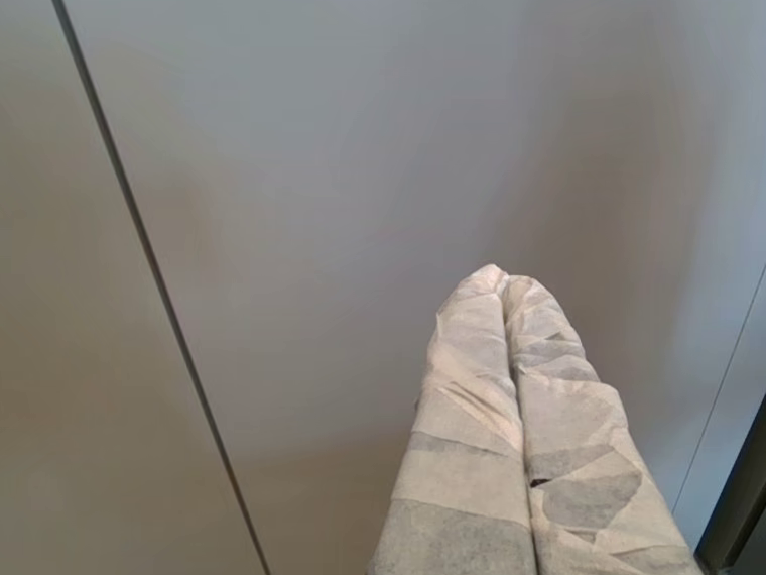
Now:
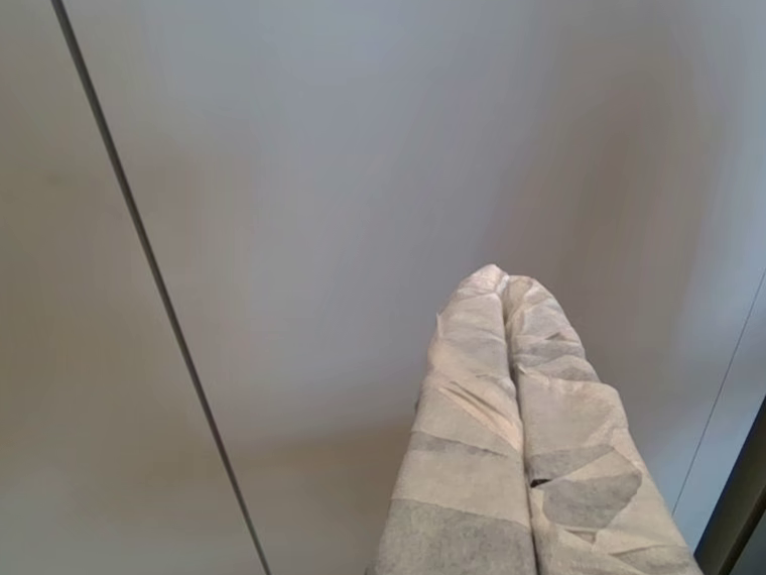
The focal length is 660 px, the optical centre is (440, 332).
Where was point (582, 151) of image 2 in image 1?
out of view
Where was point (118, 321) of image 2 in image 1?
out of view
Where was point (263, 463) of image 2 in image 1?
[191, 224]
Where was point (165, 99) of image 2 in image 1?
out of view
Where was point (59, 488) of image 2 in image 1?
out of view
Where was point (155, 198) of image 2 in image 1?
out of view
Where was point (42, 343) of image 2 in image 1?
out of view
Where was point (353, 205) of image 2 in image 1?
out of view
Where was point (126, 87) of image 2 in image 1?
out of view
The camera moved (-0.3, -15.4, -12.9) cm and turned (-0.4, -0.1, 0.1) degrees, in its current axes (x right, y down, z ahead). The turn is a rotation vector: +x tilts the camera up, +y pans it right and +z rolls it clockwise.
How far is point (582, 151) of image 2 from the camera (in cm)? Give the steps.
Match in image 1: out of view, so can't triangulate
Depth by eye ≈ 39.2 cm
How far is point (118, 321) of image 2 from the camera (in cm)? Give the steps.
Match in image 1: out of view, so can't triangulate
Depth by eye ≈ 36.1 cm
